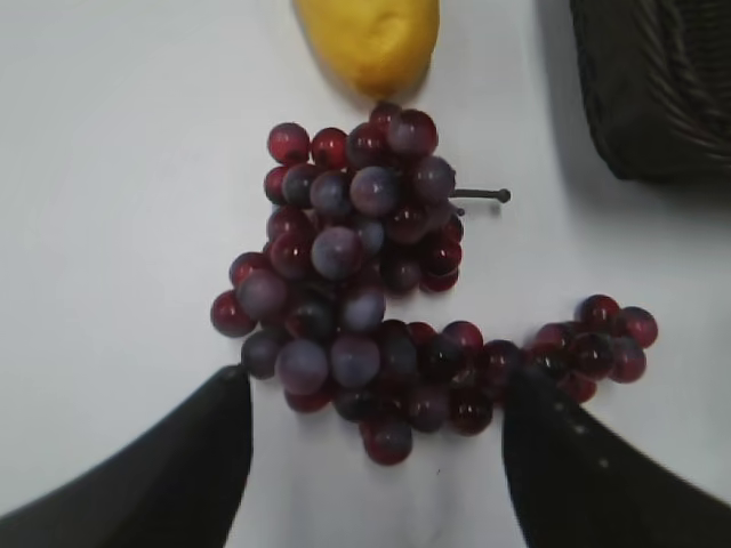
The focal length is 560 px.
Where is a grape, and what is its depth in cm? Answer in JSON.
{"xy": [367, 297], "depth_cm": 19.0}
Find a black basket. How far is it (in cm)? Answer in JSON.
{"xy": [663, 91], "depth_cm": 18.5}
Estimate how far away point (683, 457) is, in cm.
24.6
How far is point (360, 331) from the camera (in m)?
0.190
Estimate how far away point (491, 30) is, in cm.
27.8
